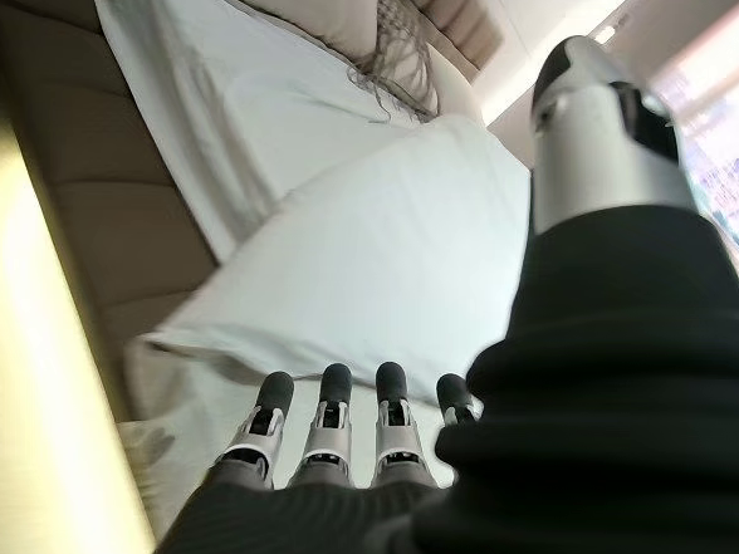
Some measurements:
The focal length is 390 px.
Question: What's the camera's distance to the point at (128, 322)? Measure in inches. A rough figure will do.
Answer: about 18 in

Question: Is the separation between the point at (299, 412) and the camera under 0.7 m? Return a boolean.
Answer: true

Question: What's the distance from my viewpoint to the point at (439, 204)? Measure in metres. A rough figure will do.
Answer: about 0.61 m

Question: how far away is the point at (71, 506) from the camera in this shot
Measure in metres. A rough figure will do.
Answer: about 0.46 m

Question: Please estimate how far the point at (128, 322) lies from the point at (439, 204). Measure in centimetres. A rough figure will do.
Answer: about 46 cm

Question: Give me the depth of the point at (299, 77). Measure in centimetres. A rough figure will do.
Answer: about 78 cm

